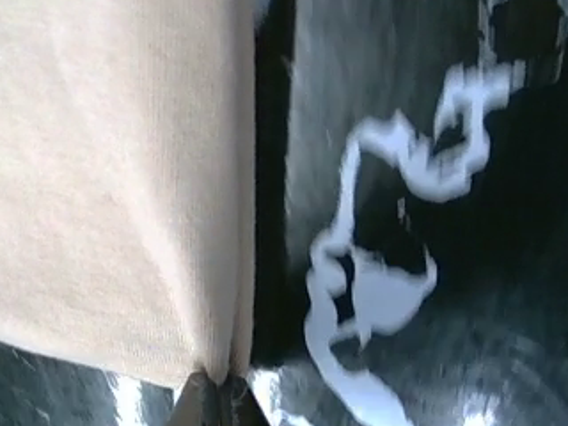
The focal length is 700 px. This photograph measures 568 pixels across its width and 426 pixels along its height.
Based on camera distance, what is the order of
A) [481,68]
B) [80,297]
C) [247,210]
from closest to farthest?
[481,68] < [247,210] < [80,297]

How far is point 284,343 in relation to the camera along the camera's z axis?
0.474 feet

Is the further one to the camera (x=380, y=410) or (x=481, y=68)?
(x=380, y=410)

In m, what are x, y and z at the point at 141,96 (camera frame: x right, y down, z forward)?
(-0.026, -0.021, 0.126)

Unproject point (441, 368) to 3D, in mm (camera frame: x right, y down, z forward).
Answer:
(30, 30, 133)

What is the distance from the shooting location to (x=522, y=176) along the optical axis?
11.2cm

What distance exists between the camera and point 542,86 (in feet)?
0.34

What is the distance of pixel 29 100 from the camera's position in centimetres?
13.7

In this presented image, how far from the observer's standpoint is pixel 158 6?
118 millimetres

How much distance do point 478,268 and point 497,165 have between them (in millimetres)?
19

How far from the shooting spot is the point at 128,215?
0.14m

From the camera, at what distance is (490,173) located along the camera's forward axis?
0.371 ft

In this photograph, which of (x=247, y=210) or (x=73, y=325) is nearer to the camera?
(x=247, y=210)

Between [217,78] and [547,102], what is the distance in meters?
0.05

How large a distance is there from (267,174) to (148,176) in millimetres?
23

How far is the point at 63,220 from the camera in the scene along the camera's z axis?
0.479 feet

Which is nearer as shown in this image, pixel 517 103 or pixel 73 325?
pixel 517 103

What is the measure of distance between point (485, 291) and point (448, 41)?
43mm

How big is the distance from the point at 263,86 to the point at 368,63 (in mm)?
18

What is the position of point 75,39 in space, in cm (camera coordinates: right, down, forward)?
(-3.8, -3.1, 12.7)

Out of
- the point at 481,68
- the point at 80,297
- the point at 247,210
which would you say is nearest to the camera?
the point at 481,68

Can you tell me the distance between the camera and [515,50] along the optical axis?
104mm
